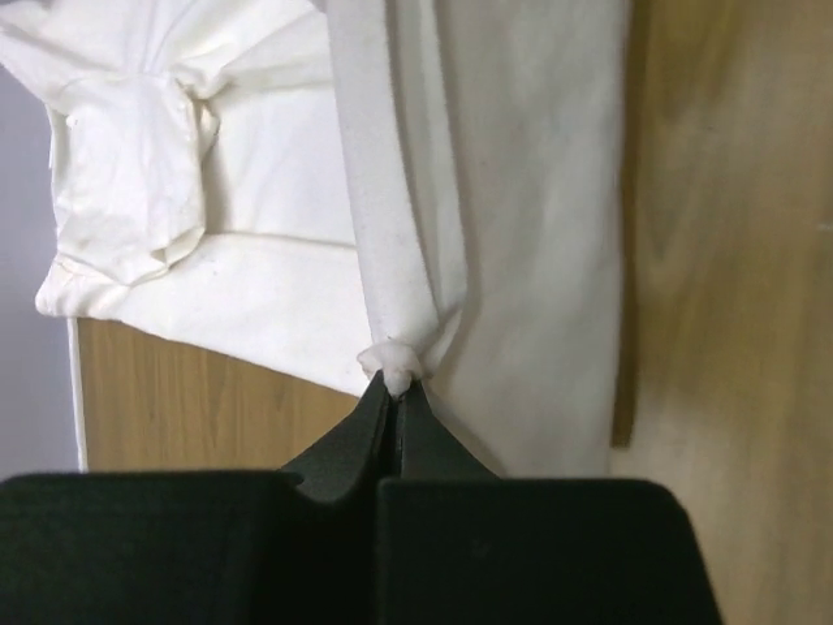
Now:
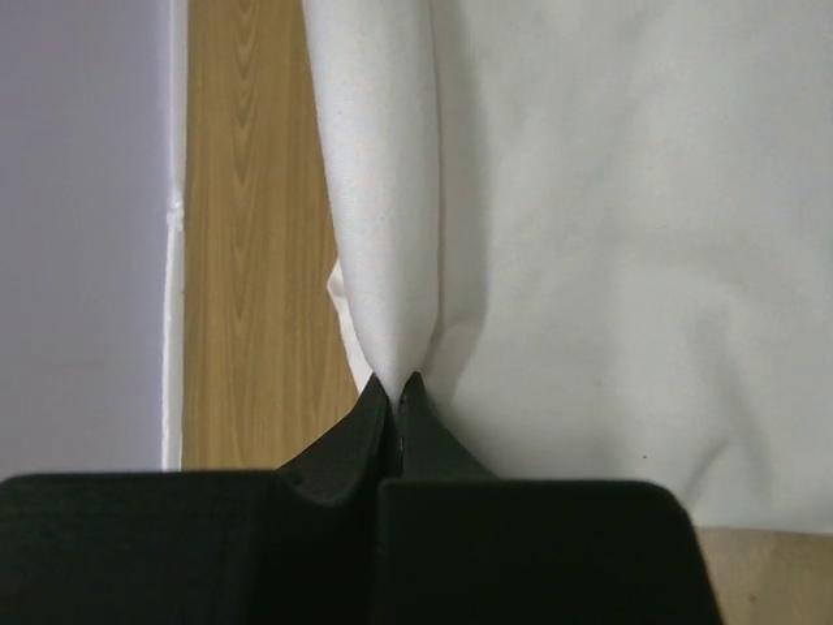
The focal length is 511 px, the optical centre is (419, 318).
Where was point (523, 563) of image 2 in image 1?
on the gripper
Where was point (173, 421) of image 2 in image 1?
[73, 318]
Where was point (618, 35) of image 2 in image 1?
out of view
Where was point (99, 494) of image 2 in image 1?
on the gripper
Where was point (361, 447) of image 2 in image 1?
on the gripper
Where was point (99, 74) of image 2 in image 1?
out of view
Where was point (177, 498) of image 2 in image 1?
on the gripper
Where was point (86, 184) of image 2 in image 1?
out of view
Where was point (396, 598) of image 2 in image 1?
on the gripper
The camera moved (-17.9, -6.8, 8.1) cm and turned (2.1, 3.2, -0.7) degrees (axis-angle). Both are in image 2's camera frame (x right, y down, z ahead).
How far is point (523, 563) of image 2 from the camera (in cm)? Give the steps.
In image 1: it moves with the camera, so can't triangulate
Estimated depth ≈ 3.0 cm
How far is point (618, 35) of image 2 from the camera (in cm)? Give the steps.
In image 1: out of view, so can't triangulate
Estimated depth ≈ 18.3 cm
